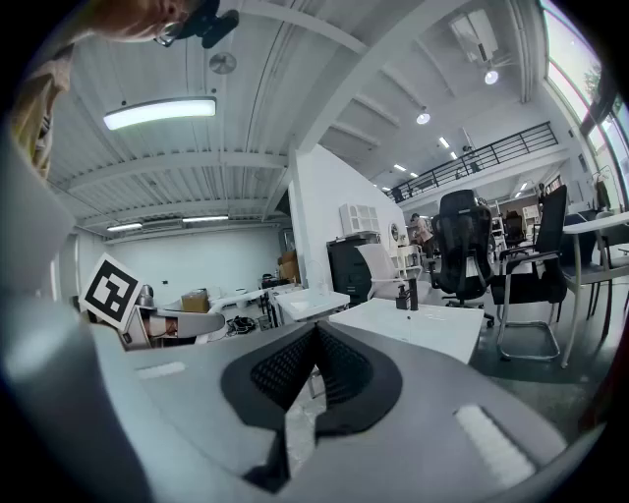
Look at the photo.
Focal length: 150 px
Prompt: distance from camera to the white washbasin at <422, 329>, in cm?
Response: Approximately 49.6 cm

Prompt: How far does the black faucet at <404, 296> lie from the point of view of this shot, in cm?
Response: Approximately 72.8 cm

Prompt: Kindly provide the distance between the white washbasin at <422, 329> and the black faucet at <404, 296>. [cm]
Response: Approximately 24.8 cm

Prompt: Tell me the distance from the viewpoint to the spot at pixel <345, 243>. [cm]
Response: Approximately 166.3 cm

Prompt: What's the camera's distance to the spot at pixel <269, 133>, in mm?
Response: Approximately 1646 mm

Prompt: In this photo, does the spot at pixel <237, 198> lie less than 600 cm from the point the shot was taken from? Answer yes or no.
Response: Yes

